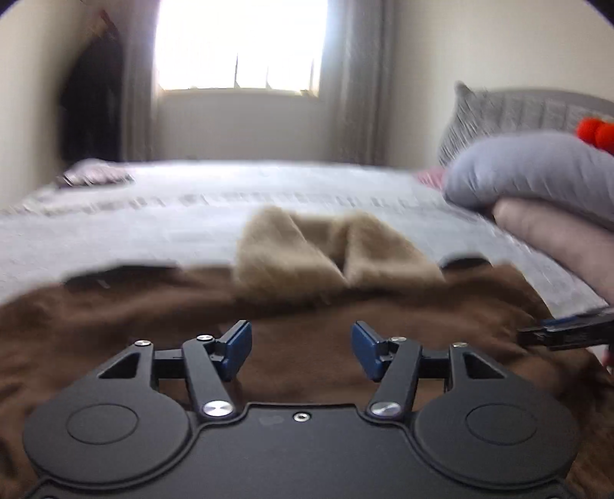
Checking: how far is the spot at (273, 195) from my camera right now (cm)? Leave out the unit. 73.0
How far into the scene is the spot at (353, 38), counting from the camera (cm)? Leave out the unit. 172.9
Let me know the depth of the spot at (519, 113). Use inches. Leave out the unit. 37.6
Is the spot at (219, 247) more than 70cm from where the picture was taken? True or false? false
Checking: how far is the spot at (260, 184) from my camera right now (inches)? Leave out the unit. 33.2
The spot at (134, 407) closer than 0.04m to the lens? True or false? false
